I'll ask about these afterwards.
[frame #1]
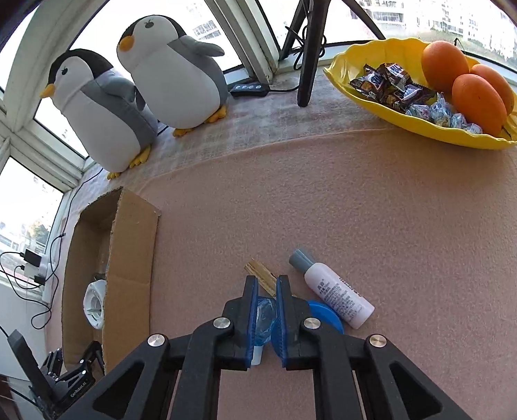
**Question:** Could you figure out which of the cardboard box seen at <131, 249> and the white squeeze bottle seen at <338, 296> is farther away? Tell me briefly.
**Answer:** Probably the cardboard box.

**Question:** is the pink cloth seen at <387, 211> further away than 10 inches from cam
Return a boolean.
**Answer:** False

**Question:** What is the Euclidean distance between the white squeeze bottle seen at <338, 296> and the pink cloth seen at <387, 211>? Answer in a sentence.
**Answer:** It comes to 3.2 inches.

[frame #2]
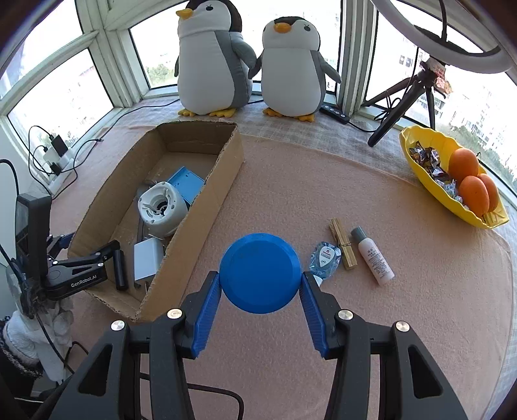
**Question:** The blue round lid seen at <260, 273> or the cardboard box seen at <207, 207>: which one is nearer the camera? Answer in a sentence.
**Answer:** It looks like the blue round lid is nearer.

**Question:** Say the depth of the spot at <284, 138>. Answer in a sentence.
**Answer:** The camera is 12.5 inches from the spot at <284, 138>.

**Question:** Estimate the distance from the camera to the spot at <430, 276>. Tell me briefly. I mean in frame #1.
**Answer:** Somewhere near 4.5 inches.

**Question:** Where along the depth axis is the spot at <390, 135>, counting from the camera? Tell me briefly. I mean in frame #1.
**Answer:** Close to 7.1 inches.

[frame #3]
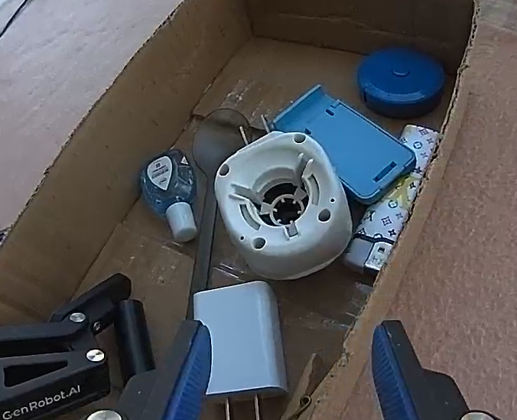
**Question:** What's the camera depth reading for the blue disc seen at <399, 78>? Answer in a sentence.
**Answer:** I'd estimate 9.6 inches.

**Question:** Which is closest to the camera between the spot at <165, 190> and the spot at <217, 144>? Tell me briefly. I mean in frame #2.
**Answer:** The spot at <165, 190>.

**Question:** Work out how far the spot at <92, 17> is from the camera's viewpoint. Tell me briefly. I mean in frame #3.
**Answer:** 16.4 inches, roughly.

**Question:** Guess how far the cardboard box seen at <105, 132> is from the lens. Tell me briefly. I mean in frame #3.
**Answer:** Roughly 9.6 inches.

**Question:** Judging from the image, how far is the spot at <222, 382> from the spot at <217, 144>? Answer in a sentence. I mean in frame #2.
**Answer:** It's about 12.2 inches.

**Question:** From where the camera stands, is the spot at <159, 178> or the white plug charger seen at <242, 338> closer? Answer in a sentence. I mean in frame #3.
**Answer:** The closer one is the white plug charger seen at <242, 338>.

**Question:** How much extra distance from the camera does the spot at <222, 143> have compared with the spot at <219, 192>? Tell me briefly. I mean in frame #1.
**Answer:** Estimated 1.6 inches.

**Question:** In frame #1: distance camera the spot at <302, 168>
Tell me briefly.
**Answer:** Roughly 7.9 inches from the viewpoint.

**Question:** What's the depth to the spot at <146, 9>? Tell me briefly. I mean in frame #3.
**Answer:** Close to 15.5 inches.

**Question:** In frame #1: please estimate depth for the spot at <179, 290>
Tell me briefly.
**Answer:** Depth: 7.6 inches.

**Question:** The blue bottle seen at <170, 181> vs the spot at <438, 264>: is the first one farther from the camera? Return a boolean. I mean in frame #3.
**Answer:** True

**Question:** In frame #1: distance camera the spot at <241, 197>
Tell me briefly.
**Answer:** About 8.4 inches from the camera.

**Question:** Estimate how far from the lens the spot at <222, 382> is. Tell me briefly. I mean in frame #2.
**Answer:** 5.9 inches.

